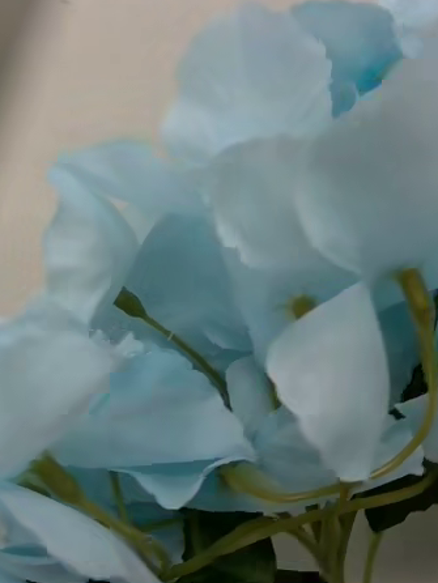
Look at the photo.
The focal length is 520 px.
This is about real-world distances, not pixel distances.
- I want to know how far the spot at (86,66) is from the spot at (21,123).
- 30 mm
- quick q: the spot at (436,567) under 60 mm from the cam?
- No
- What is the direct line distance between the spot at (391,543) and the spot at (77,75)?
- 178 mm
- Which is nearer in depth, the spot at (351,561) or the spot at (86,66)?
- The spot at (351,561)
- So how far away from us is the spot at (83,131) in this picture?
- 172 mm
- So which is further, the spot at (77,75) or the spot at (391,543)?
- The spot at (77,75)
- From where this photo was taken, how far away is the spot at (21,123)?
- 172 mm
